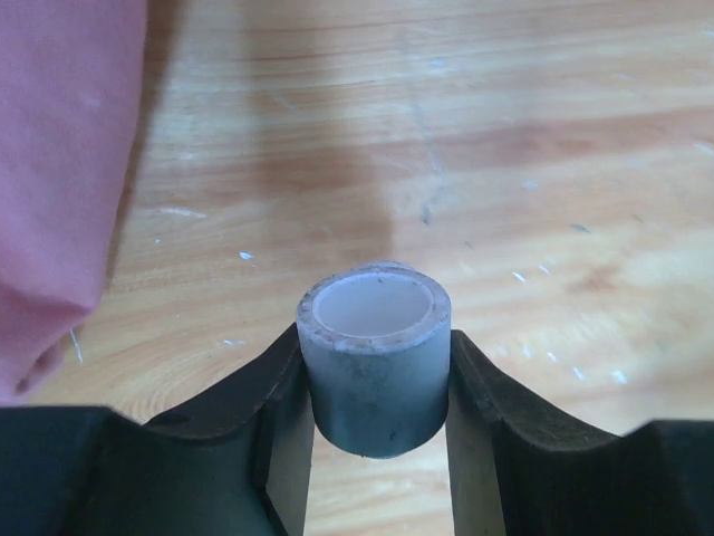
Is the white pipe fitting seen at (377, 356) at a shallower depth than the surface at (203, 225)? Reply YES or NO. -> YES
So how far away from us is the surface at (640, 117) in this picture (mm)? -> Approximately 160 mm
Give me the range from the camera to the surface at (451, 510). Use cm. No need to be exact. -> Approximately 28 cm
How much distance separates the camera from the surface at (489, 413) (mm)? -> Approximately 77 mm
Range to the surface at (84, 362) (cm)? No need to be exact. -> Approximately 18 cm
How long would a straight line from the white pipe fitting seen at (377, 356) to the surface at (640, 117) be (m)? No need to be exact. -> Approximately 0.13 m
